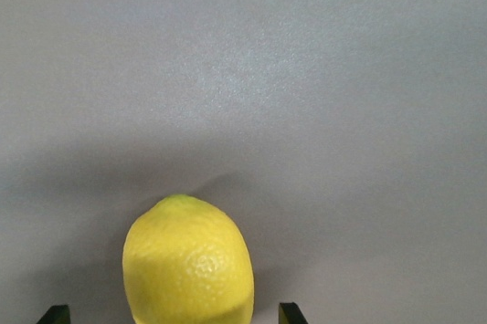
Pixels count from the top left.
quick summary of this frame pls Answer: A yellow lemon sits on a plain grey surface, with two dark gripper tips at the bottom edge.
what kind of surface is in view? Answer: a plain grey surface
What distance is the smooth yellow lemon seen at (189, 277) from the robot's fingertips? No need to be exact. Answer: ~2 cm
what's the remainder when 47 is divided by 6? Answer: The remainder is 5, since 6 times 7 is 42.
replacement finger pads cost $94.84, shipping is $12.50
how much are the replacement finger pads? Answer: $94.84
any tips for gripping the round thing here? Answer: Grip gently around its sides, don't squeeze hard
